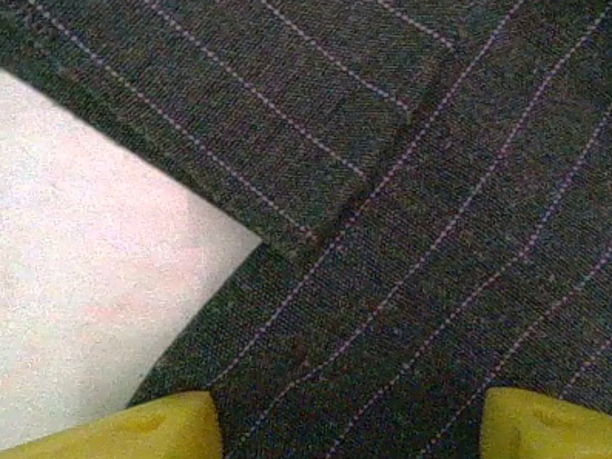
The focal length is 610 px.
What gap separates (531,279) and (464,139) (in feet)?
0.09

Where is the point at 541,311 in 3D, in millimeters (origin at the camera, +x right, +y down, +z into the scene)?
(40, 14, 103)

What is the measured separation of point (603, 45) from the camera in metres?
0.11

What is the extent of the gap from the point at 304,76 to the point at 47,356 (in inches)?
2.30

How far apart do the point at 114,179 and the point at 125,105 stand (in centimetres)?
1.2

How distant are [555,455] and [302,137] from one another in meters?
0.06

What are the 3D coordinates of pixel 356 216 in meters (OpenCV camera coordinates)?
(0.009, -0.002, 0.100)

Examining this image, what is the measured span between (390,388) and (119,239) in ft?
0.16

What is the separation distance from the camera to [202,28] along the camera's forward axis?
0.09m

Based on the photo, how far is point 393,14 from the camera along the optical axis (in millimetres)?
94

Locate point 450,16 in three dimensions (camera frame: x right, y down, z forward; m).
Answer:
(0.023, -0.034, 0.094)

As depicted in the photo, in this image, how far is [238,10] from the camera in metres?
0.09

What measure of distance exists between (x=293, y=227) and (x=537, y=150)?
45 mm

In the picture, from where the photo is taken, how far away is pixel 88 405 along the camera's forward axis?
3.77 inches

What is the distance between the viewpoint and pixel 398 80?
95 mm

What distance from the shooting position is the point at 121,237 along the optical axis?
9.6 cm

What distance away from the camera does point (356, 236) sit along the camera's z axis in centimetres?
10.0

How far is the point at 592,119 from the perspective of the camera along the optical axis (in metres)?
0.10
